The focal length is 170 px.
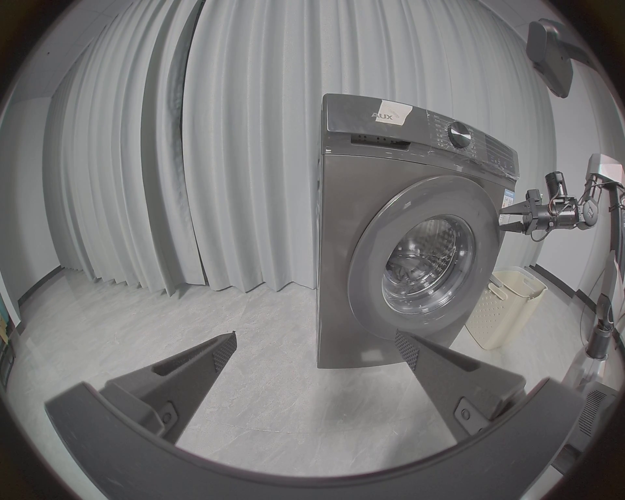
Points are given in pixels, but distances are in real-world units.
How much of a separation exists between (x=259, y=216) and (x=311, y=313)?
23.28 inches

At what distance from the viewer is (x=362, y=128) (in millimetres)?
257

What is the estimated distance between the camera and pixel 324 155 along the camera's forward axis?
28.9 centimetres

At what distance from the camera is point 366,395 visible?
0.471 m

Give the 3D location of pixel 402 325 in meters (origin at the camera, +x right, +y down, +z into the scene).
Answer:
(0.274, 0.230, 0.447)

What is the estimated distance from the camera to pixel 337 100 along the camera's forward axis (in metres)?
0.245

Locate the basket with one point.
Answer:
(505, 309)

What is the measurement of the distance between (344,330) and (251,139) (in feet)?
2.983

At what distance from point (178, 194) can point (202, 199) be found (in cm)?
15.2

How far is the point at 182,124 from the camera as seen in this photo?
0.595m

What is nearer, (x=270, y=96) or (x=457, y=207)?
(x=457, y=207)

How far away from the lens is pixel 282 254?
0.986m

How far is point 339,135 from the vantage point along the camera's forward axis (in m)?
0.266

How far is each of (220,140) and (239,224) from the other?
44.2 cm

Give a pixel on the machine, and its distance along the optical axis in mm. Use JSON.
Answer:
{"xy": [391, 227], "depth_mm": 320}

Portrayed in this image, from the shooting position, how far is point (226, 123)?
0.643m

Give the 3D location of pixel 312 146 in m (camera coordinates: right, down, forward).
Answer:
(0.003, -0.481, 0.719)

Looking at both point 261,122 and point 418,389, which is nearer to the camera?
point 418,389

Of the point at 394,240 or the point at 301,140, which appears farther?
the point at 301,140
